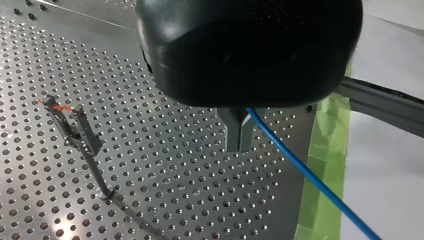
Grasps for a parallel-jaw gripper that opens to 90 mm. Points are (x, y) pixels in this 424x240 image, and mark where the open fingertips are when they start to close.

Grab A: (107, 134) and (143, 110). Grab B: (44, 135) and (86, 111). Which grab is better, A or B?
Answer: B

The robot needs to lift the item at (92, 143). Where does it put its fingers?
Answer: [[70, 100], [77, 154]]

